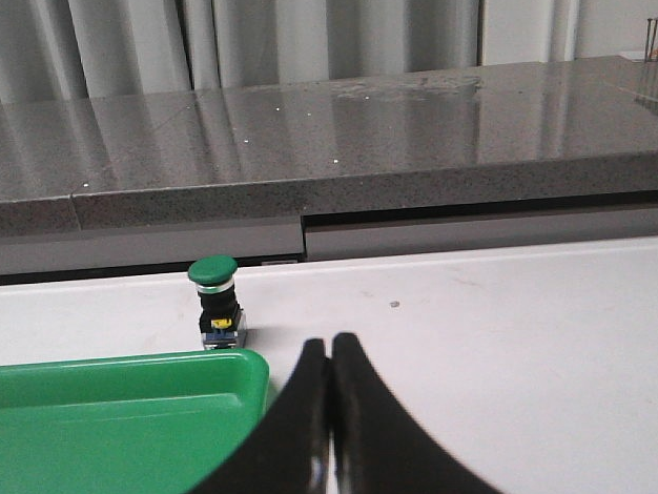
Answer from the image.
In this picture, how far from the camera is the surface at x=563, y=227?

21.8 inches

What is the distance between the camera and the surface at x=594, y=473?

12.1 inches

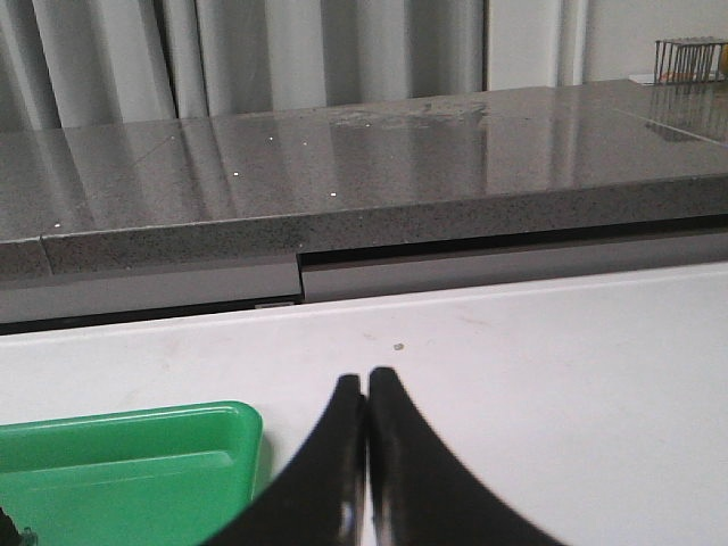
In this picture, how far from the camera is the surface at x=203, y=102?

42.9 inches

What is the distance between the camera and the surface at x=222, y=49?

41.5 inches

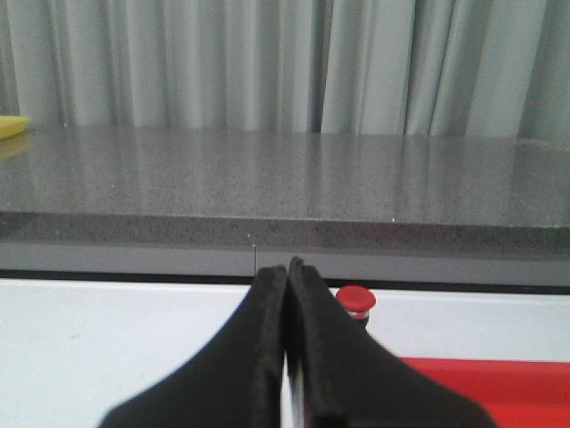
In this picture, how far from the camera is the surface at x=32, y=71?

43.2 inches

What is the distance between the camera and the surface at x=224, y=186?

26.7 inches

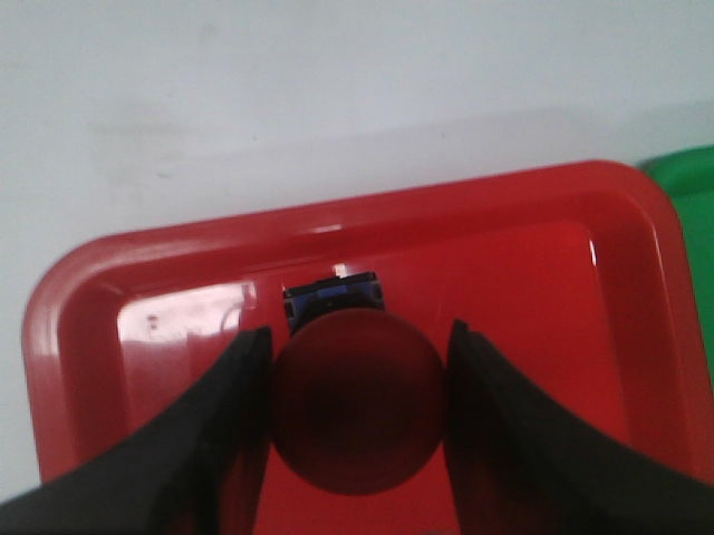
In this picture, how far from the camera is the surface at x=469, y=264?

10.0 inches

What is the distance between the camera and the surface at x=244, y=136?

9.6 inches

